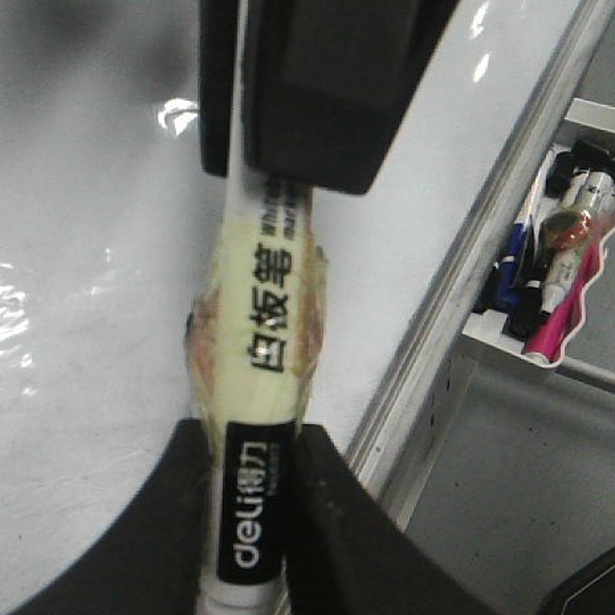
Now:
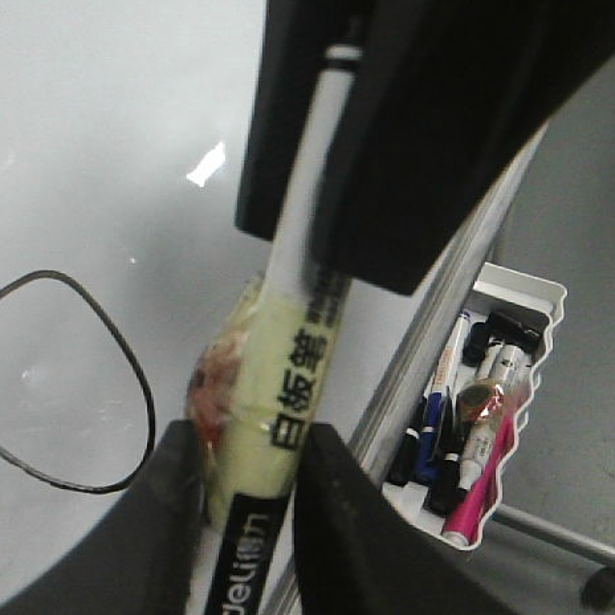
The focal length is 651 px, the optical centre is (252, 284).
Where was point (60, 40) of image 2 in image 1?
out of view
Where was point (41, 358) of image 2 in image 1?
[163, 144]
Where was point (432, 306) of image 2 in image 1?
[536, 110]
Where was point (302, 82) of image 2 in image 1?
moved
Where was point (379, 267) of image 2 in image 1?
moved
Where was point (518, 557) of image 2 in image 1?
[574, 404]
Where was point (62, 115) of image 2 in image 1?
out of view
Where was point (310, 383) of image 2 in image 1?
moved
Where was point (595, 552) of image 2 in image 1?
out of view
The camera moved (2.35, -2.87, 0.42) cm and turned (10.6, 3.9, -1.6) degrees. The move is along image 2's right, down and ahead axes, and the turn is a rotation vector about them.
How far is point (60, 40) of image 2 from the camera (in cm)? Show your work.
Same point in image 1: out of view, so can't triangulate
Depth ≈ 22.6 cm
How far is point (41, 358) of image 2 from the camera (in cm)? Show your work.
Same point in image 1: (163, 144)
Lens distortion: small
Without the rotation = (163, 144) rotated by (-10.6, -3.9, 1.6) degrees = (122, 263)
Parallax in y = 263 - 358 = -95 px
Pixels from centre = 263 - 284 = -21 px
Depth = (focal length * move down - pixels from centre * move ahead) / parallax = (651 * (-2.87) - (-21) * 0.42) / (-95) = (-1868.37 - (-8.82)) / (-95) = -1859.55 / (-95) = 19.6 cm
